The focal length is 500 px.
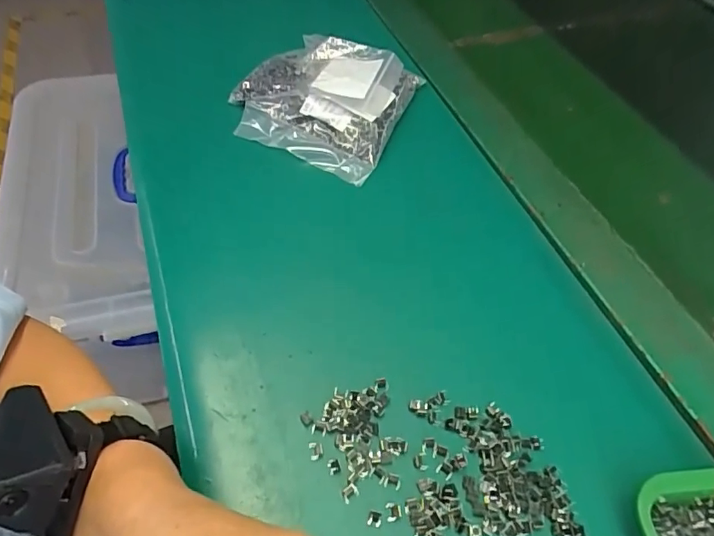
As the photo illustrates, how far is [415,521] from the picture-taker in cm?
27.1

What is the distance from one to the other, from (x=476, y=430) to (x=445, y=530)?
0.060m

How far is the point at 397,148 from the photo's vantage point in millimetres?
456

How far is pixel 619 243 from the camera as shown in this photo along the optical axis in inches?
16.68

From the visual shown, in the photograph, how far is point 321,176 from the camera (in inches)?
18.04

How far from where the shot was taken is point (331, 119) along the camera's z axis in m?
0.444

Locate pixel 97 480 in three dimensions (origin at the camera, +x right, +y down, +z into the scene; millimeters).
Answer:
(-118, 96, 223)

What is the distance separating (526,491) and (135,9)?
0.832 m

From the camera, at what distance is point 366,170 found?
1.413 ft

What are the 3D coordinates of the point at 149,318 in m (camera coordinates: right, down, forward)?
(-0.300, 0.073, 0.713)

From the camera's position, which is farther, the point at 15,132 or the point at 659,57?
the point at 15,132

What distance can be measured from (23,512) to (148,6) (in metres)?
0.773

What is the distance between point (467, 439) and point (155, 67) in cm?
77.9

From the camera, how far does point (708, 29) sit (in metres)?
0.691

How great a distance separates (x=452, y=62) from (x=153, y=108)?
21.22 inches

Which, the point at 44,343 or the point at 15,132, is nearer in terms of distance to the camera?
the point at 44,343

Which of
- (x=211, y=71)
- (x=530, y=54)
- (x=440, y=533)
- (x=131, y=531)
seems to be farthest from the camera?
(x=211, y=71)

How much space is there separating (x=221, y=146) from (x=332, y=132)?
49.5cm

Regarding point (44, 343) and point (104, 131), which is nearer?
point (44, 343)

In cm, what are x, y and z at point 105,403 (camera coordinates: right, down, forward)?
(-13.7, 7.3, 26.7)

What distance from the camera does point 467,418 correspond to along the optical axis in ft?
1.012

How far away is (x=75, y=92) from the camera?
0.959 meters

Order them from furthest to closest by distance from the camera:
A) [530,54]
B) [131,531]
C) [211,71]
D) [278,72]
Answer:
[211,71] → [530,54] → [278,72] → [131,531]
